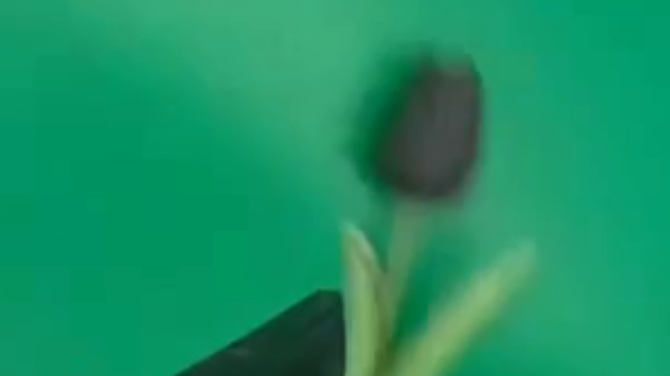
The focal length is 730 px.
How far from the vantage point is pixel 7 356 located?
0.234 meters

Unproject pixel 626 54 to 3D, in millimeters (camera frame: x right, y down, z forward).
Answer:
(112, -52, 268)

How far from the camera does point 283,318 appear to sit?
0.095m

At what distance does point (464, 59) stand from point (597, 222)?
83 millimetres

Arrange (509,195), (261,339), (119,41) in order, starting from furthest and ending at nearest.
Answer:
1. (509,195)
2. (119,41)
3. (261,339)

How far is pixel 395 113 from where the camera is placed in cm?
24.7

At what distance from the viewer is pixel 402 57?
24.9 cm

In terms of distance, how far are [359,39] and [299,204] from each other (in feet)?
0.192

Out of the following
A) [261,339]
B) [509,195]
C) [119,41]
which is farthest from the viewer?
[509,195]

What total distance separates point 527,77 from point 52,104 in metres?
0.155

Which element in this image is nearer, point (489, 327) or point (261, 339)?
point (261, 339)

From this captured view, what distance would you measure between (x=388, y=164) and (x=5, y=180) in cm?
11.3

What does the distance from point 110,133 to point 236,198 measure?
41 mm

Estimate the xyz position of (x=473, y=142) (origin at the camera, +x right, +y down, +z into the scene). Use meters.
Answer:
(0.045, -0.015, 0.234)

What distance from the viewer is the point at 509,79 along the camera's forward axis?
25.8cm

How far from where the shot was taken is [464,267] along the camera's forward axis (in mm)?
261

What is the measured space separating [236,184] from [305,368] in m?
0.163

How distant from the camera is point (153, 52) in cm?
23.2

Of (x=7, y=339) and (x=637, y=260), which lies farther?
(x=637, y=260)

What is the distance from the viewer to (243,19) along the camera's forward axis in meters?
0.236

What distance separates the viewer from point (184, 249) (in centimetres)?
24.1

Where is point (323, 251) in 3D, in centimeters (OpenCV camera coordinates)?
(-0.3, 2.1, 25.0)
